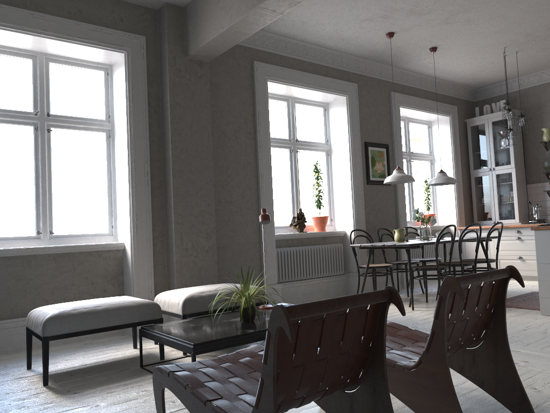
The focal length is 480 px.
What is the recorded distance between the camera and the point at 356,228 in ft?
21.5

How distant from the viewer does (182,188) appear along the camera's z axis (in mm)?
4786

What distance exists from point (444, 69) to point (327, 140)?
2.23 meters

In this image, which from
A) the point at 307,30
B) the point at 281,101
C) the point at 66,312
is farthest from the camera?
the point at 281,101

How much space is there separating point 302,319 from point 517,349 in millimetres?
2560

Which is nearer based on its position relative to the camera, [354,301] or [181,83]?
[354,301]

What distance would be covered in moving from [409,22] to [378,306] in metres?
4.75

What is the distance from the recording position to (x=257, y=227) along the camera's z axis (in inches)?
219

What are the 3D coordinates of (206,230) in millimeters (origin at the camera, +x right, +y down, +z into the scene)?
(-920, 253, 4916)

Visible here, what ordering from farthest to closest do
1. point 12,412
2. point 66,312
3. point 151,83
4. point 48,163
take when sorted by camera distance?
point 151,83, point 48,163, point 66,312, point 12,412

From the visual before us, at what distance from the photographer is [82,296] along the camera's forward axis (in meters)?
4.51

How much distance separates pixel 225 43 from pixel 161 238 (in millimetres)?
2030

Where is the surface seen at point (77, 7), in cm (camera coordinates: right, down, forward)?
(-205, -187, 446)

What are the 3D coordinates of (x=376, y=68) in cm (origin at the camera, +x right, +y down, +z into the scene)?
(120, -204, 702)

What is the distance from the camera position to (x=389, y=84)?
7270 millimetres

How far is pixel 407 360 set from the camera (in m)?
2.19

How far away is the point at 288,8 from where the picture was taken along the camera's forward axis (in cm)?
396

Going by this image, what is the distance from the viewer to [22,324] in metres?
4.15

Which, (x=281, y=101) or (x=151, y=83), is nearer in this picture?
(x=151, y=83)

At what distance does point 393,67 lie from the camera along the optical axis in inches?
279

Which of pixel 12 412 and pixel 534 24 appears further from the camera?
pixel 534 24

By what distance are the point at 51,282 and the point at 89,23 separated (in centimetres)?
244

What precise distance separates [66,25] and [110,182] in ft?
5.01
